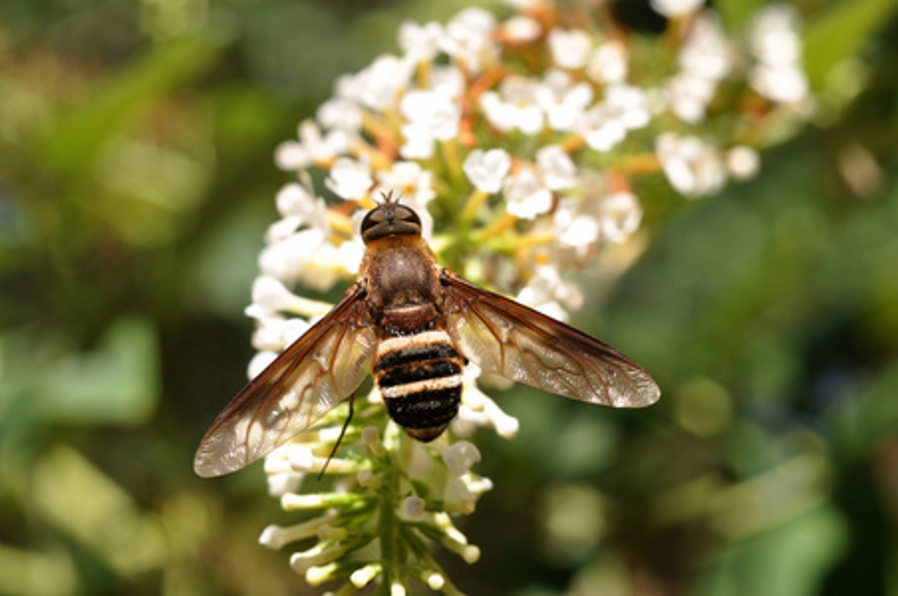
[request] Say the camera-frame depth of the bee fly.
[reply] roughly 9.5 centimeters
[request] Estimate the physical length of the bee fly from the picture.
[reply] roughly 2.6 centimeters
